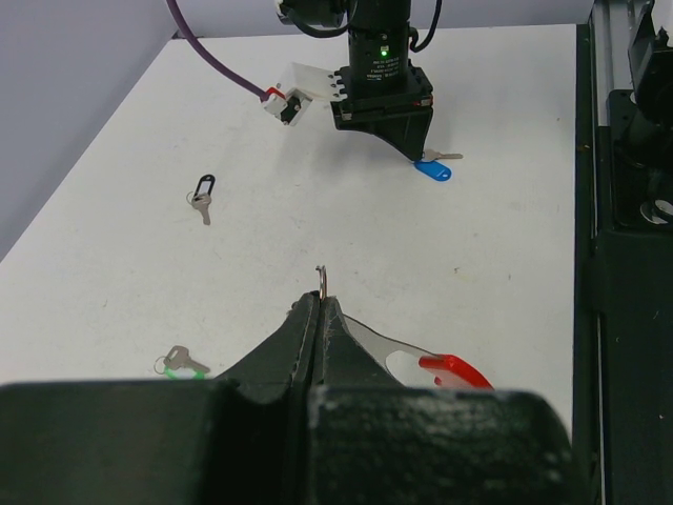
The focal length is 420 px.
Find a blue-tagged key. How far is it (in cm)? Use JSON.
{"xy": [433, 168], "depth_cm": 48.8}
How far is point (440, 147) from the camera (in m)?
0.505
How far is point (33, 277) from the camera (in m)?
0.534
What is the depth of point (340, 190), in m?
0.501
